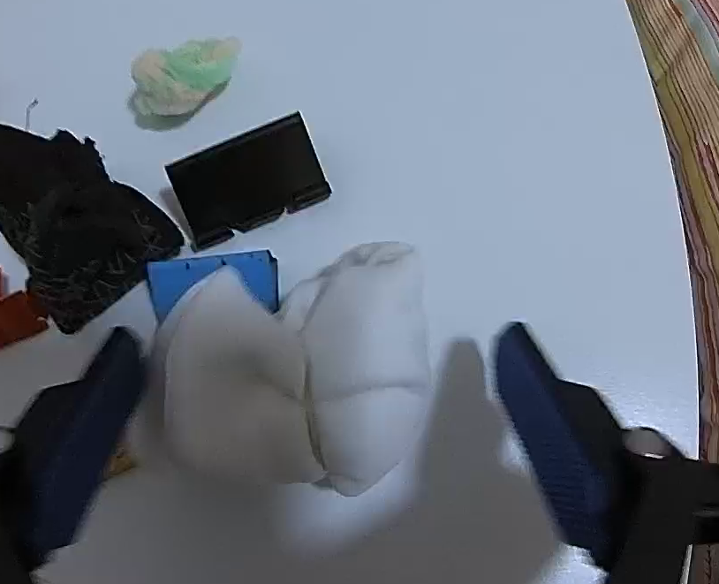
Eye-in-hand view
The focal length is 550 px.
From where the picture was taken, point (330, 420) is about 10.4cm away.
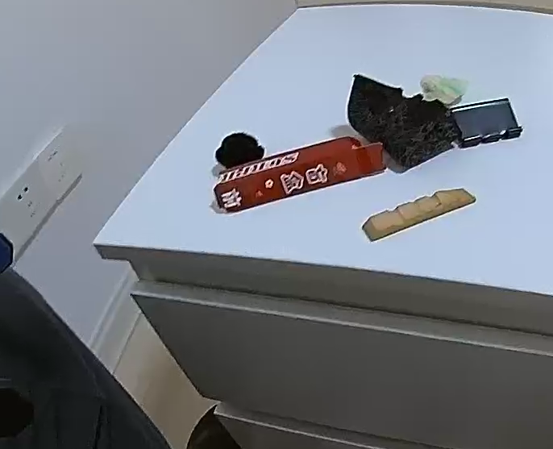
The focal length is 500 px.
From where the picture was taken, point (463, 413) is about 28.5cm away.
